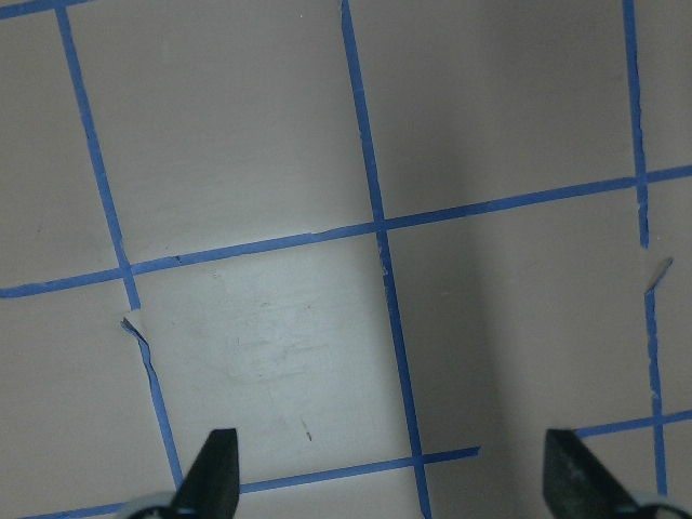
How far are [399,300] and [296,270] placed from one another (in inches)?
3.96

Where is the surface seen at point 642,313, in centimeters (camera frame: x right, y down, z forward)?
(27.9, 5.2, 47.8)

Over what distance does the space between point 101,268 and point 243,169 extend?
16.4 centimetres

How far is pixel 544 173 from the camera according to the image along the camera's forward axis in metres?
0.454

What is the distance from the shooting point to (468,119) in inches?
17.54

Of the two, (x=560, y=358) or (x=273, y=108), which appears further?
(x=560, y=358)

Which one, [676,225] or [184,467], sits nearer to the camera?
[676,225]

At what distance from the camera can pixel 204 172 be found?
451mm

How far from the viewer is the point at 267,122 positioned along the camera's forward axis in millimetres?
444

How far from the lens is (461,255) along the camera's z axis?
467mm

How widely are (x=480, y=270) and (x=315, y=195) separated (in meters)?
0.170

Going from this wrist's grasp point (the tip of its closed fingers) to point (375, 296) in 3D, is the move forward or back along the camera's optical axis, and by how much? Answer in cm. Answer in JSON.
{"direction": "forward", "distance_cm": 31.2}

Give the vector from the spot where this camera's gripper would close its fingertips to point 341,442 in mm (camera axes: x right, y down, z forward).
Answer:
(-21, 125, 338)

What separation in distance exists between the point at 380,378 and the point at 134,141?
316mm

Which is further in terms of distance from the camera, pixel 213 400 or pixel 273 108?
pixel 213 400

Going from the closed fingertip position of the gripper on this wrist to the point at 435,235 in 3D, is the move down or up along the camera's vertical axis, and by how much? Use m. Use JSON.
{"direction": "up", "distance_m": 0.080}

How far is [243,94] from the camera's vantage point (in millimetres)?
440

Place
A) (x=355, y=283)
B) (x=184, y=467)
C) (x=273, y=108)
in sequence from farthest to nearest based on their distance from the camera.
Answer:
(x=184, y=467) → (x=355, y=283) → (x=273, y=108)

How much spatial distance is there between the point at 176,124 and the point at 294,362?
0.802ft

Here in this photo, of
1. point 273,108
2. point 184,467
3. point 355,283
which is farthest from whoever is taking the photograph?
point 184,467

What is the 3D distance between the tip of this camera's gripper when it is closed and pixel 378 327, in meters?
0.318

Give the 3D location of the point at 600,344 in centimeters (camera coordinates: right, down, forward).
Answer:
(24.1, 8.3, 48.3)

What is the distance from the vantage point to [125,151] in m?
0.448

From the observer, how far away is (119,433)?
1.625 feet

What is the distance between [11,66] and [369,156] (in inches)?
12.69

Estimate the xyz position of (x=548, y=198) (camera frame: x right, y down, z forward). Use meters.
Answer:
(0.181, -0.055, 0.458)

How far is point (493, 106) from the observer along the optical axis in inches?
17.47
